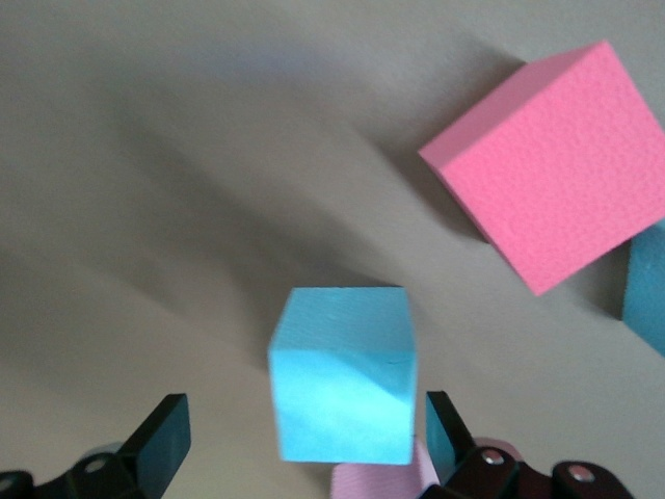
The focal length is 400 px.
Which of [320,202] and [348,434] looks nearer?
[348,434]

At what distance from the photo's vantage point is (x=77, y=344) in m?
0.237

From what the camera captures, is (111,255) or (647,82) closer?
(647,82)

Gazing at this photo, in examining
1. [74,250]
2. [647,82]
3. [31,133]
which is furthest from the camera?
[74,250]

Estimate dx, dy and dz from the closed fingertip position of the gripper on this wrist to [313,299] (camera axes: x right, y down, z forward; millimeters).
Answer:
(0, -36, 35)

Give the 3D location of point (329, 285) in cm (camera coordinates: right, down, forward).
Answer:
(-0.3, 1.8, 21.2)

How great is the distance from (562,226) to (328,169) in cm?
10.2

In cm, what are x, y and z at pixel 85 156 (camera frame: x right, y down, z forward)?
(-12.3, -4.7, 19.7)

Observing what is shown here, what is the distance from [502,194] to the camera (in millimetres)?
132

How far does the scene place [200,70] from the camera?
7.08 inches

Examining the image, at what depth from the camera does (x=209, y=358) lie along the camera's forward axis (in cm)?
23.3

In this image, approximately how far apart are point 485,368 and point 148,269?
0.193 metres

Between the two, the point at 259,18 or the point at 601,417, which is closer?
the point at 259,18

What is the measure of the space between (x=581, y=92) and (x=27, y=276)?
0.275 meters

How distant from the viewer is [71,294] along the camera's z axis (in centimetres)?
22.6

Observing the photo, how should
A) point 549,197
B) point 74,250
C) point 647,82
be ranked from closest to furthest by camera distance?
point 549,197 < point 647,82 < point 74,250

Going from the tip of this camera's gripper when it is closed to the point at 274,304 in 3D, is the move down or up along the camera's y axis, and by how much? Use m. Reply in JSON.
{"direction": "up", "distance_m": 0.031}

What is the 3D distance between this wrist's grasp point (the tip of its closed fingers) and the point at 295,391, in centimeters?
0.6

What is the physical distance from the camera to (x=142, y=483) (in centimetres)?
11.1

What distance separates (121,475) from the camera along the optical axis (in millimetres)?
99

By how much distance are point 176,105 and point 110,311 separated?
4.83 inches

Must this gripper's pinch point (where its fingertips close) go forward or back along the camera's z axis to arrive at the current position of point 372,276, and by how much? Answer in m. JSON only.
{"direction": "forward", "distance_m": 0.045}

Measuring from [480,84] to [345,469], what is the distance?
0.228m

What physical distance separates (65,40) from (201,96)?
0.212ft

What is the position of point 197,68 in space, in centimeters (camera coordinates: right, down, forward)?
(-6.2, -8.2, 18.0)

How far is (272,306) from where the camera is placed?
219mm

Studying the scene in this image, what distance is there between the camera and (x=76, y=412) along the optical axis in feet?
0.838
